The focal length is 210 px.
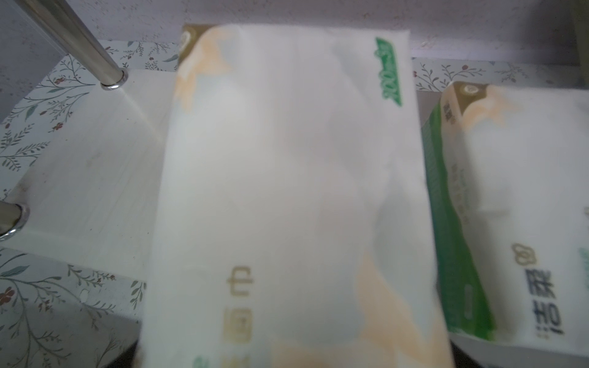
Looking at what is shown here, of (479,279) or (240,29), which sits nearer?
(240,29)

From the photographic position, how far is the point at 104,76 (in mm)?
229

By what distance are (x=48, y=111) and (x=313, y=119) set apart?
0.48 m

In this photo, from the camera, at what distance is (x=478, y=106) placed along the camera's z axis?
121mm

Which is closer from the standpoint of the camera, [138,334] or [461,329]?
[461,329]

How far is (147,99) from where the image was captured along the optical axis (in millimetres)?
228

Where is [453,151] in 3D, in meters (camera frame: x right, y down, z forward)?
(0.099, -0.017, 0.126)

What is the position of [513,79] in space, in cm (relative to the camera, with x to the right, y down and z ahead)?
(31.3, -13.2, 29.0)

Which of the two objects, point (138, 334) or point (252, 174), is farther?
point (138, 334)

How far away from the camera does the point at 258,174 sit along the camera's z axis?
0.199ft

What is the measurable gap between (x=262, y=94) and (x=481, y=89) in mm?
142

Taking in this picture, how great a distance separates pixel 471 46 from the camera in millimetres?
328

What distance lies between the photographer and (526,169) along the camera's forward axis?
10.0 centimetres

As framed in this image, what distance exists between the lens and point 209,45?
0.231ft

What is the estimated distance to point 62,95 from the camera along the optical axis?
34.1 cm

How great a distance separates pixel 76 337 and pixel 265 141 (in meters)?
0.28

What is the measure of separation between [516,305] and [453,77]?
0.32m

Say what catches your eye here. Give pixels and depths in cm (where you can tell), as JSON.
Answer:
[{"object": "white tissue pack", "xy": [287, 174]}, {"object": "shelf", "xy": [89, 152], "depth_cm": 20.1}]
